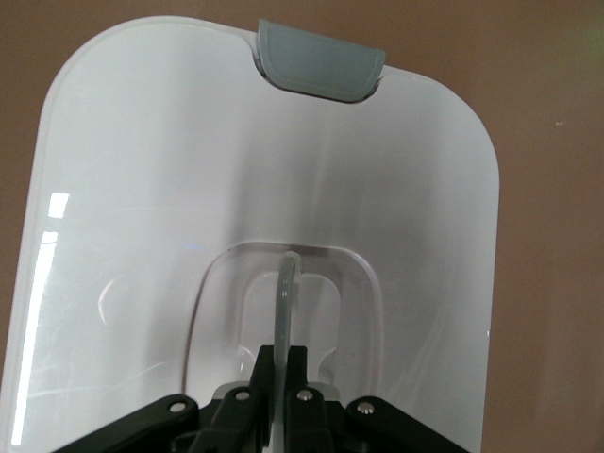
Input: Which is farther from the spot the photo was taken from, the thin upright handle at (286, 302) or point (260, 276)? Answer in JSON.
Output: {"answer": "point (260, 276)"}
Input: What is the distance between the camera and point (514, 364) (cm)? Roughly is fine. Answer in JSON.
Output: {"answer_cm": 39}
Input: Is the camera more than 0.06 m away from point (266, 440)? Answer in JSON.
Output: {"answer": true}
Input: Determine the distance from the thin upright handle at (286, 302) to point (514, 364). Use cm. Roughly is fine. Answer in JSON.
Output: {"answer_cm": 34}
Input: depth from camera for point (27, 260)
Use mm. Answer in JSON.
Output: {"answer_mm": 164}
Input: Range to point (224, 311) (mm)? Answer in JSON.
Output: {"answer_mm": 195}
